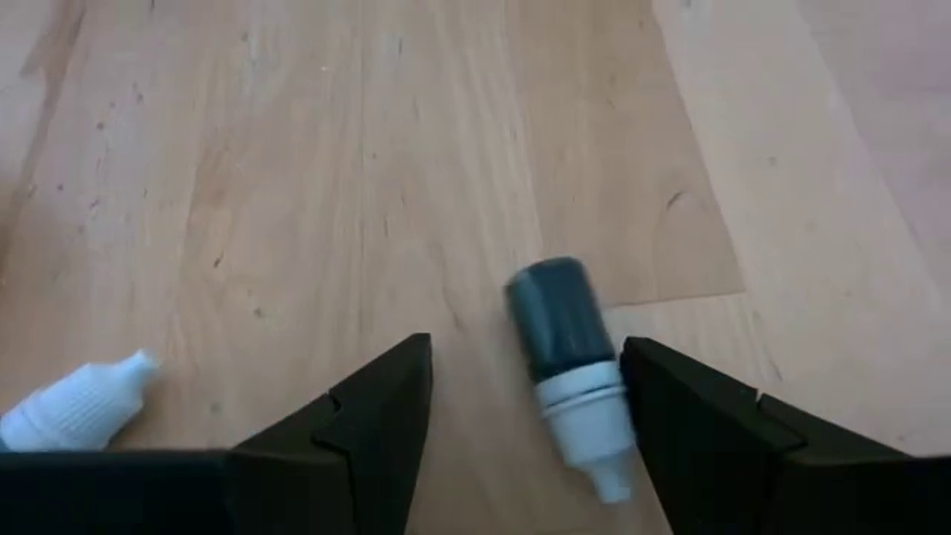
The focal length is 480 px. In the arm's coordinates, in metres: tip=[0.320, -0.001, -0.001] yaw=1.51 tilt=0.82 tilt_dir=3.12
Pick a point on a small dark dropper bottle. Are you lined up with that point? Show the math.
Small dark dropper bottle: at (566, 363)
Spot straight below the gripper: (524, 351)
Error right in the picture ≈ 0.007 m
Error up in the picture ≈ -0.006 m
Picture right, in the arm's axes = (cos(yaw), sin(yaw)) = (cos(1.51), sin(1.51)) = (0.061, 0.998)
Picture up, in the arm's axes = (-sin(yaw), cos(yaw)) = (-0.998, 0.061)
Move = error right × picture right + error up × picture up = 0.007 × (0.061, 0.998) + (-0.006) × (-0.998, 0.061) = (0.006, 0.007) m
Goal = tip + move = (0.320, -0.001) + (0.006, 0.007) = (0.326, 0.006) m
Distance to move = √(0.006² + 0.007²) = 0.009 m
Lined up (within 0.02 m)? 0.009 < 0.02, so yes
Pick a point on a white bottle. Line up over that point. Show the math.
White bottle: at (78, 399)
Spot straight below the gripper: (524, 351)
Error right in the picture ≈ -0.092 m
Error up in the picture ≈ -0.013 m
Picture right, in the arm's axes = (cos(yaw), sin(yaw)) = (cos(1.51), sin(1.51)) = (0.061, 0.998)
Picture up, in the arm's axes = (-sin(yaw), cos(yaw)) = (-0.998, 0.061)
Move = error right × picture right + error up × picture up = -0.092 × (0.061, 0.998) + (-0.013) × (-0.998, 0.061) = (0.007, -0.093) m
Goal = tip + move = (0.320, -0.001) + (0.007, -0.093) = (0.327, -0.094) m
Distance to move = √(0.007² + (-0.093)²) = 0.093 m
Already lined up (within 0.02 m)? 0.093 ≥ 0.02, so no
